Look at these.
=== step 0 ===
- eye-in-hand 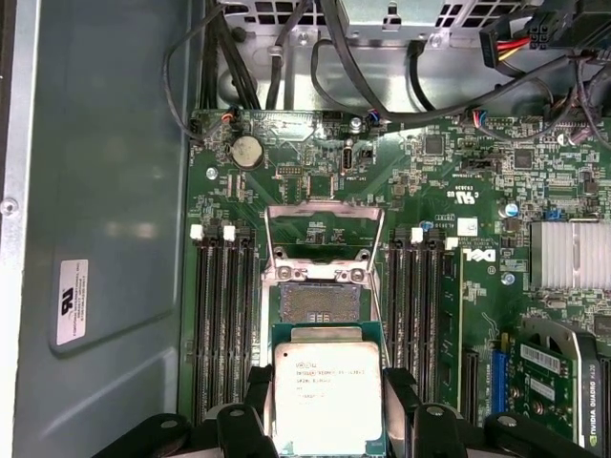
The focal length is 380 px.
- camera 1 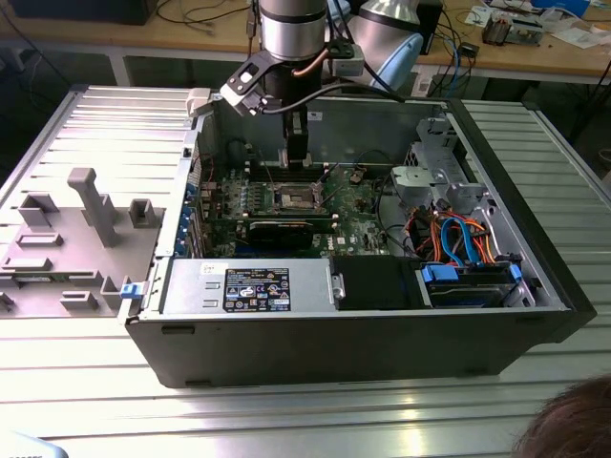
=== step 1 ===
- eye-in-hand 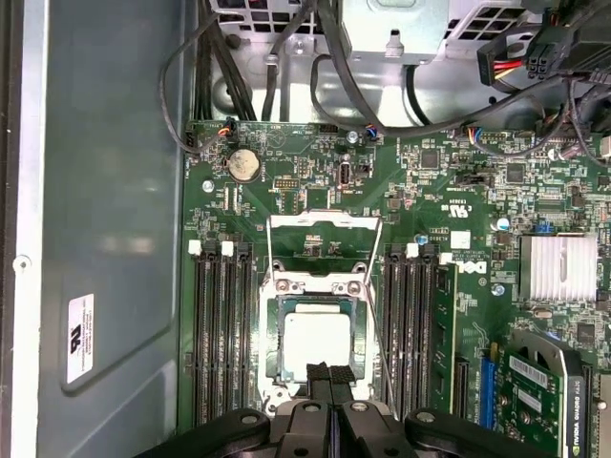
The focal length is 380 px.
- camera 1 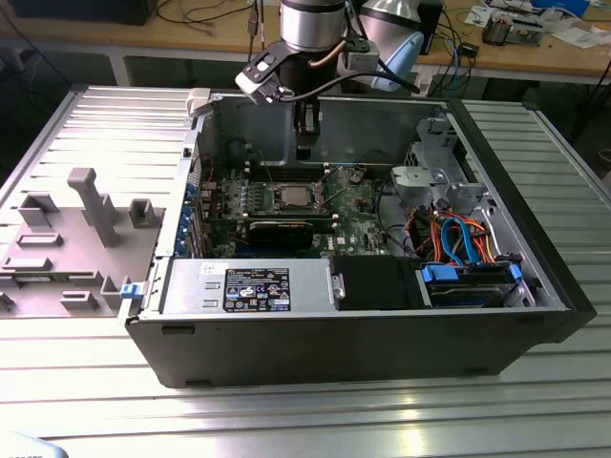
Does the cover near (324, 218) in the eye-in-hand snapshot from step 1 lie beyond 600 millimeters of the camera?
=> no
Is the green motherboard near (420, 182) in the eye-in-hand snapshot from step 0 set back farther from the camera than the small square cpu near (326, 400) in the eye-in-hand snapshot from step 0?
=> yes
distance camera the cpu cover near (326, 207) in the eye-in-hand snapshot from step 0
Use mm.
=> Looking through the camera, the cpu cover near (326, 207) in the eye-in-hand snapshot from step 0 is about 245 millimeters away.
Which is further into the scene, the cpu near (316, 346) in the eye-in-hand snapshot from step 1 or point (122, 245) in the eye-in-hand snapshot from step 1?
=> When the cpu near (316, 346) in the eye-in-hand snapshot from step 1 and point (122, 245) in the eye-in-hand snapshot from step 1 are compared by camera distance, the farther is the cpu near (316, 346) in the eye-in-hand snapshot from step 1.
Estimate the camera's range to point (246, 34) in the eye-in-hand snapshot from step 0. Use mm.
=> Point (246, 34) in the eye-in-hand snapshot from step 0 appears at a camera distance of 271 millimeters.
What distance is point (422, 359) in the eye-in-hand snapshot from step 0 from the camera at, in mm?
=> From the lens, point (422, 359) in the eye-in-hand snapshot from step 0 is about 240 millimeters away.
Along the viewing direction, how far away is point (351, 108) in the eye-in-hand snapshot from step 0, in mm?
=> Relative to the camera, point (351, 108) in the eye-in-hand snapshot from step 0 sits at a depth of 250 millimeters.
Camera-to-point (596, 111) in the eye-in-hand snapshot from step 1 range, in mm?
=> Point (596, 111) in the eye-in-hand snapshot from step 1 is at a depth of 254 millimeters.
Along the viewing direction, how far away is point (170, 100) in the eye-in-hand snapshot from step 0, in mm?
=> By my estimate, point (170, 100) in the eye-in-hand snapshot from step 0 is 217 millimeters from the camera.
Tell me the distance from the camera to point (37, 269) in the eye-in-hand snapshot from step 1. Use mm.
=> Seen from the camera, point (37, 269) in the eye-in-hand snapshot from step 1 lies at a depth of 103 millimeters.
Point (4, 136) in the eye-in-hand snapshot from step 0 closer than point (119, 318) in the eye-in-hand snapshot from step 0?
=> yes
